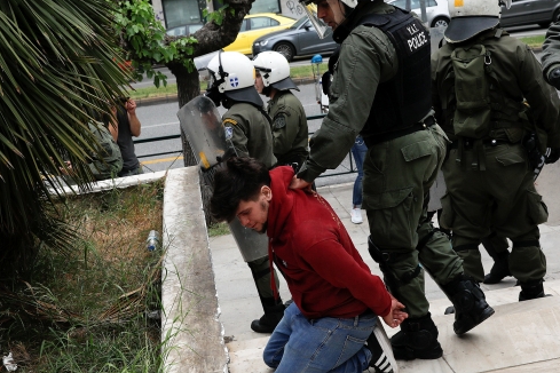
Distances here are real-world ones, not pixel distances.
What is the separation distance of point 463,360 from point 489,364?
120mm

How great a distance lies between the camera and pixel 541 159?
198 inches

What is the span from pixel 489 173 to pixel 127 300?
7.00 feet

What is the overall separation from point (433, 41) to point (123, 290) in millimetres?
3346

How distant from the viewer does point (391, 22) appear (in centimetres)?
358

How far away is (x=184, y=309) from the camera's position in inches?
157

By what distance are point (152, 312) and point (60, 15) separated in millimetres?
1519

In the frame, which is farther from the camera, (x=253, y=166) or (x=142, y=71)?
(x=142, y=71)

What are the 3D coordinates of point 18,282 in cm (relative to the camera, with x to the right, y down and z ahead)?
(-132, 48, 442)

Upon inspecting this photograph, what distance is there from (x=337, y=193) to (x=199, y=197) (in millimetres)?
3683

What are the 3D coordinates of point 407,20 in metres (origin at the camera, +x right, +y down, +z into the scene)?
(0.54, -0.71, 3.64)

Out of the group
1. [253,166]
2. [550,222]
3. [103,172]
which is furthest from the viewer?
[103,172]

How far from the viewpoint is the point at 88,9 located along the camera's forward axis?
4090mm

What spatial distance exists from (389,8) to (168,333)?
1.70 metres

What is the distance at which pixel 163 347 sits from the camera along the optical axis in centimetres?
364

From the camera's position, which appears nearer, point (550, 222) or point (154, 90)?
point (550, 222)

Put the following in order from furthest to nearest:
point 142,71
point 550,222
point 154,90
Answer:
point 154,90 → point 142,71 → point 550,222

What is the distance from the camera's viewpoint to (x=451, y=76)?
16.0 ft

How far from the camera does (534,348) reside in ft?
12.2

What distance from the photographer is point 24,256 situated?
14.7 feet

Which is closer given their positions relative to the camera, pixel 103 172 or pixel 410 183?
pixel 410 183

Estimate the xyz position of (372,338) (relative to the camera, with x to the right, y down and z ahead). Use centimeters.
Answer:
(38, 62, 353)

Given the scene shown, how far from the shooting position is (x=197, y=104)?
5305 millimetres
